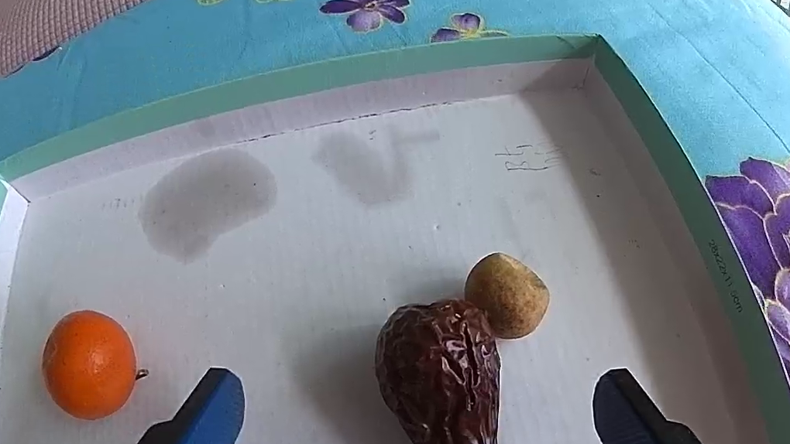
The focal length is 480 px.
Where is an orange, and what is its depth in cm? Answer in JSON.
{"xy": [90, 365], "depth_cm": 11.7}
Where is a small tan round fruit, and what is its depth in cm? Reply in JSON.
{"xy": [507, 294], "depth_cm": 13.4}
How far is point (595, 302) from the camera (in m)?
0.154
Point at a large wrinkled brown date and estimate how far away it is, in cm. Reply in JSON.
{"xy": [440, 397], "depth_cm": 11.7}
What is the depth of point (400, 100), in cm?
19.3
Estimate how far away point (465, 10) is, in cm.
23.5
